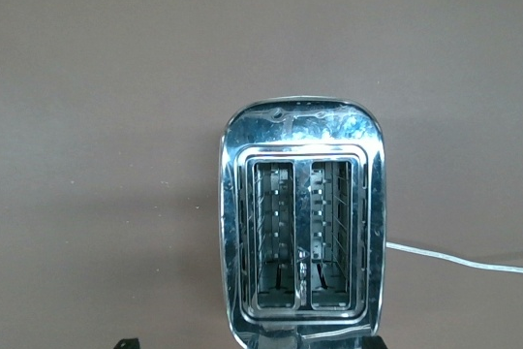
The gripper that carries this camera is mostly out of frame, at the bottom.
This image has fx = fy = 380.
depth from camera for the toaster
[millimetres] 342 mm
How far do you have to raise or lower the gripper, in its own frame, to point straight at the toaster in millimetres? up by 13 mm
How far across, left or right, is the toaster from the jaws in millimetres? right by 38 mm
